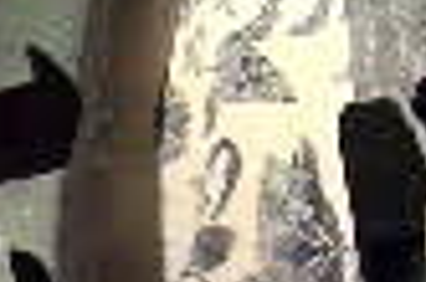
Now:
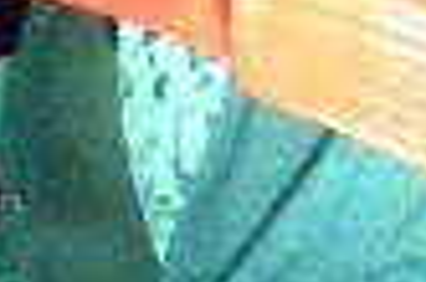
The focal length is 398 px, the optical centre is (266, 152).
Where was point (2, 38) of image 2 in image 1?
[57, 146]
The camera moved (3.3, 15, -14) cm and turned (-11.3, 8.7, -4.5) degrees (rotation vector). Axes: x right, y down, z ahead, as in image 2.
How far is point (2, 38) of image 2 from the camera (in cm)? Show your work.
In image 1: (57, 146)
Lens distortion: too large to triangulate
Estimated depth ≈ 216.2 cm
